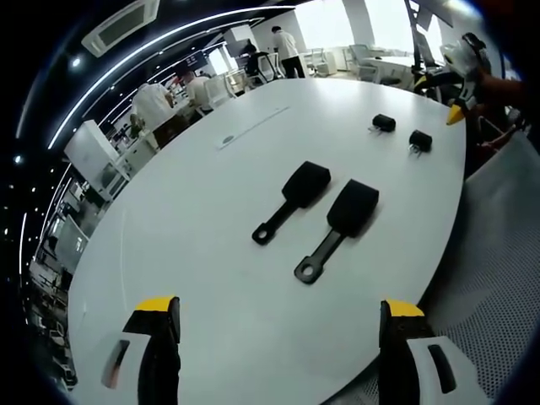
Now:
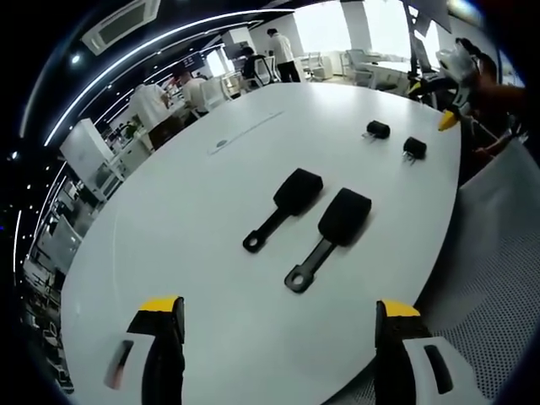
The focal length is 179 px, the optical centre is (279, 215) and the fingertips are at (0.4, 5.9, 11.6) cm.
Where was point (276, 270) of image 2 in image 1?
[285, 261]
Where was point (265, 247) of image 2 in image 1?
[274, 239]
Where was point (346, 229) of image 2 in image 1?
[354, 220]
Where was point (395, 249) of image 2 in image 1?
[402, 240]
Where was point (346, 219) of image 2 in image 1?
[354, 210]
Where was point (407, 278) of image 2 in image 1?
[413, 271]
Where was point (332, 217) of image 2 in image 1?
[341, 208]
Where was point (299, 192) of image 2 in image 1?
[308, 185]
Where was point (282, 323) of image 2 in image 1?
[291, 315]
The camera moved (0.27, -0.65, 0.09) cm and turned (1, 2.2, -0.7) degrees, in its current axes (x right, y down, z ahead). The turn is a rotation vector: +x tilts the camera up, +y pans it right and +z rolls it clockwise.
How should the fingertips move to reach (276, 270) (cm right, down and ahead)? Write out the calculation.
Same point in image 1: (285, 261)
Lens distortion: small
With the camera's turn undone = (285, 261) rotated by (-1, -2.2, 0.7) degrees = (278, 264)
Shift in y = 264 - 270 = -6 px, too small to triangulate
Depth by eye ~ 23.4 cm
Right of the camera ~ -0.4 cm
Down from the camera ~ 7.4 cm
From the fingertips = (right, down, depth) - fingertips = (-0.4, 7.4, 23.4) - (0.4, 5.9, 11.6) = (-0.8, 1.5, 11.8) cm
Is that point where the fingertips would close? no
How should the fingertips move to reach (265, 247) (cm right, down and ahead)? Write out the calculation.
Same point in image 1: (274, 239)
Lens distortion: small
With the camera's turn undone = (274, 239) rotated by (-1, -2.2, 0.7) degrees = (267, 242)
Shift in y = 242 - 247 = -5 px, too small to triangulate
Depth by eye ~ 26.0 cm
Right of the camera = (x - centre x) * depth / focal length = (265 - 279) * 26.0 / 179 = -2.0 cm
Down from the camera = (y - centre y) * depth / focal length = (247 - 215) * 26.0 / 179 = 4.6 cm
From the fingertips = (right, down, depth) - fingertips = (-2.0, 4.6, 26.0) - (0.4, 5.9, 11.6) = (-2.4, -1.3, 14.4) cm
Is that point where the fingertips would close? no
